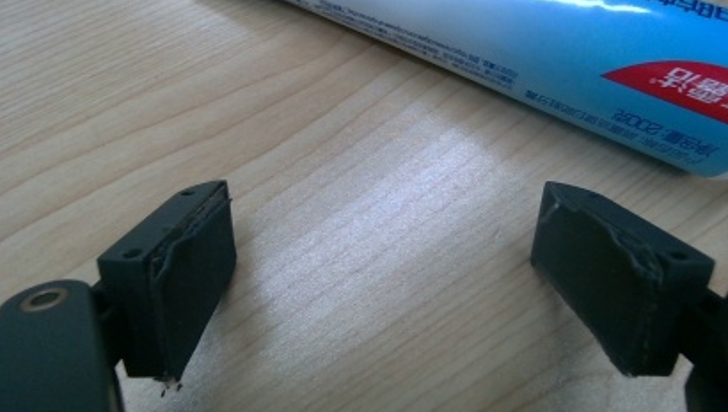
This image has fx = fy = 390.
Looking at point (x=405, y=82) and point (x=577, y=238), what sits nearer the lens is point (x=577, y=238).
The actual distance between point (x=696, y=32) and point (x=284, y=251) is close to eleven centimetres.
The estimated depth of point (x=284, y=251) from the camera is eleven centimetres.
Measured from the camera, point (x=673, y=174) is twelve centimetres away.
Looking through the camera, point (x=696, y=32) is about nine centimetres away.
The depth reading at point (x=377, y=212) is eleven centimetres.
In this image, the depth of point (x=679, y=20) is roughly nine centimetres.
